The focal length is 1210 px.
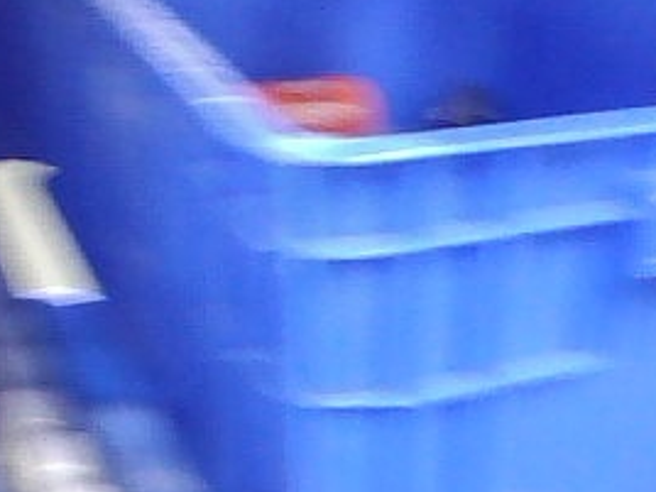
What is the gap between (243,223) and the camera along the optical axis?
0.346 metres

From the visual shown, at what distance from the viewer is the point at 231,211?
13.95 inches

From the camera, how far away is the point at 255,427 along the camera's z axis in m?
0.372

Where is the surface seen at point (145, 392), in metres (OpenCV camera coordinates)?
(-0.073, 0.059, 0.479)

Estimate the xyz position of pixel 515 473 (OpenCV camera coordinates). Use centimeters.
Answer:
(5.9, 7.2, 37.6)

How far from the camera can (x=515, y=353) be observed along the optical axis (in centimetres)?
35.7

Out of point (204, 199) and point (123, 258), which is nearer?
point (204, 199)

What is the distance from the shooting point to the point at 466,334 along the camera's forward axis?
0.347 meters

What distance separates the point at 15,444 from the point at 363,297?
0.183m

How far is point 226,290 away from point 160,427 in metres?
0.113

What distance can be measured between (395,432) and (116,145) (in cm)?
18.1

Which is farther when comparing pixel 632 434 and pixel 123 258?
pixel 123 258

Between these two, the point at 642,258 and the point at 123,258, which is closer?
the point at 642,258

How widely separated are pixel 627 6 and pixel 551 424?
333mm

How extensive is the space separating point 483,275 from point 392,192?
1.60 inches

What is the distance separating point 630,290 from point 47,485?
0.212 metres

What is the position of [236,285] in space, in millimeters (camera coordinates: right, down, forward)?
(-28, 12, 362)

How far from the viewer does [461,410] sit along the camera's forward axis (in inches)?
14.15

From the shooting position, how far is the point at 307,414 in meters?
0.348

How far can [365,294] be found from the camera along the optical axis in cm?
33.3

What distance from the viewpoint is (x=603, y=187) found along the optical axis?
339 millimetres
